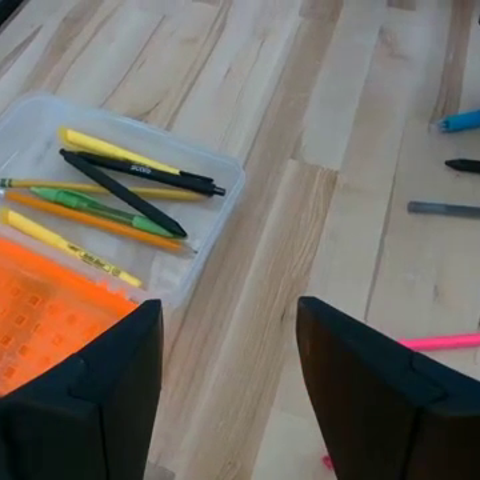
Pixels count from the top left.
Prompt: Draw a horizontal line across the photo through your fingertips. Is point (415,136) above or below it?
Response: above

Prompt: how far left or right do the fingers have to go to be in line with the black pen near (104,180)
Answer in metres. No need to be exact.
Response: 0.09 to the left

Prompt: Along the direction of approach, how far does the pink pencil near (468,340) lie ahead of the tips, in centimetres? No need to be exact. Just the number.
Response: 16

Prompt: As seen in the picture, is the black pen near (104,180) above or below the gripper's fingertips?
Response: above

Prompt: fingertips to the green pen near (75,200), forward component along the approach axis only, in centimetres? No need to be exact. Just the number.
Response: 25

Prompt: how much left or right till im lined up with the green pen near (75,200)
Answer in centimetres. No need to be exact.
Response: 11 to the left

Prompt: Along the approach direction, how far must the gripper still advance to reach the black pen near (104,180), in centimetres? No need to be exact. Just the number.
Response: 26

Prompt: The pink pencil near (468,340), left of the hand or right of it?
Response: right

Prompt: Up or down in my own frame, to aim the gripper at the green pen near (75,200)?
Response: down

